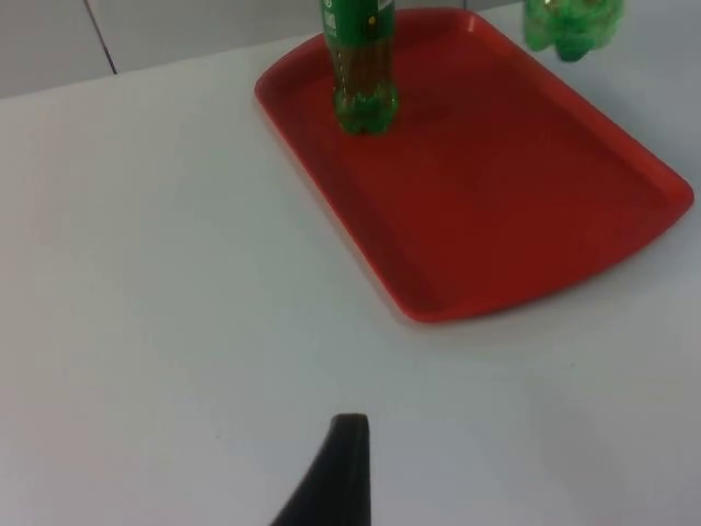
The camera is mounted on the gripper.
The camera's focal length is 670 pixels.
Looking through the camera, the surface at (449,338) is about 0.48 m away.
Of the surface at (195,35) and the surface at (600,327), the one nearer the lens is the surface at (600,327).
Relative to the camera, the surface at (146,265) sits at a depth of 0.54 m.
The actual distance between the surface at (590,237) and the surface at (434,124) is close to 0.19 m.
